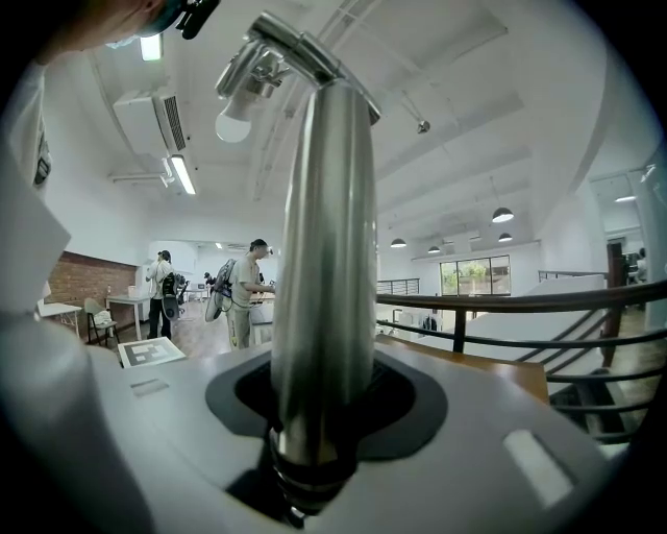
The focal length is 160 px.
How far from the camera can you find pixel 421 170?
311.1 cm

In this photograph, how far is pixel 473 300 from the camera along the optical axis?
64.4 centimetres

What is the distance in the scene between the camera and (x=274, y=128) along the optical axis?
1.767 meters

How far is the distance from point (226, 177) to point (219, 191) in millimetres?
660

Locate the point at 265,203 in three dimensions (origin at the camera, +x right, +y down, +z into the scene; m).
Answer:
(-1.986, -1.804, 4.322)

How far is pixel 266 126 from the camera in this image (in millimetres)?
1758

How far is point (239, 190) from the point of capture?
3.447m

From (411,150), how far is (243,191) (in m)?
4.047

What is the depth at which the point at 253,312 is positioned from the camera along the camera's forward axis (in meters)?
1.785

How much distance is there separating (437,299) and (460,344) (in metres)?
0.290

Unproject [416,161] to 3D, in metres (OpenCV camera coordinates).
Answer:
(1.837, -2.258, 2.846)

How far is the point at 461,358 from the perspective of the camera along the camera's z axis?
1.893ft

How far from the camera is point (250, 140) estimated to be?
2.045 metres

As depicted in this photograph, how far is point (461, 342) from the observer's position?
0.674 m

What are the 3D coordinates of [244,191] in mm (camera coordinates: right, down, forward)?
(-2254, -1883, 3549)
